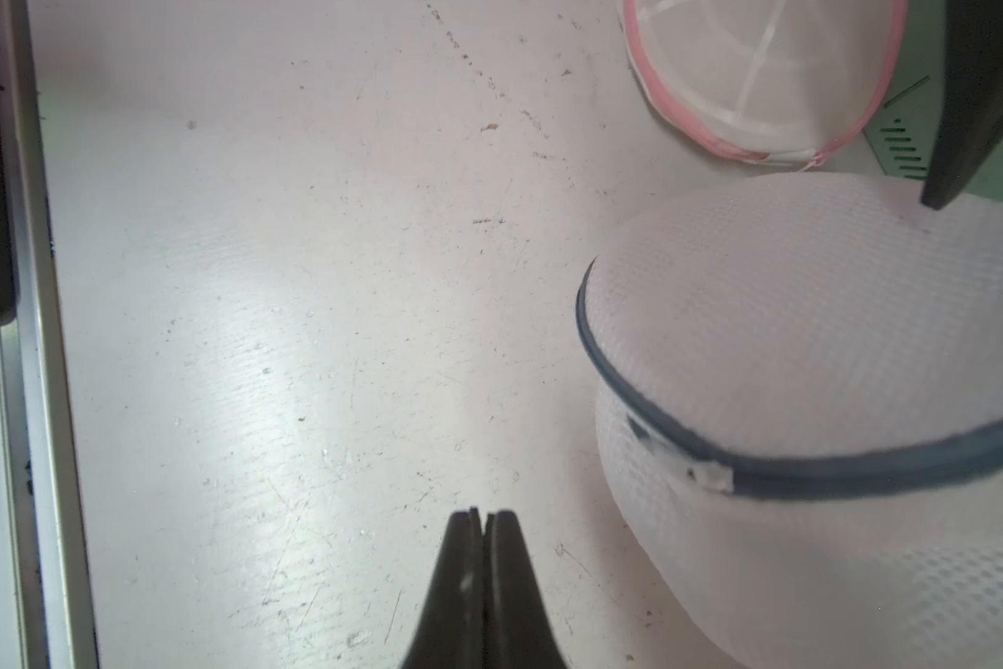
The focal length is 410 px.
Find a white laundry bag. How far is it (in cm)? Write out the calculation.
Pixel: (763, 20)
Edge pixels: (628, 48), (898, 48)
Span in pixels = 898 - 628 = 270 px
Real span ≈ 14.2 cm
Distance from the camera = focal length * real span / span in pixels = 410 * 14.2 / 270 = 21.6 cm
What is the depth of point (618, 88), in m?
0.263
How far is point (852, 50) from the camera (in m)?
0.217
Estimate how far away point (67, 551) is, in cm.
18.0
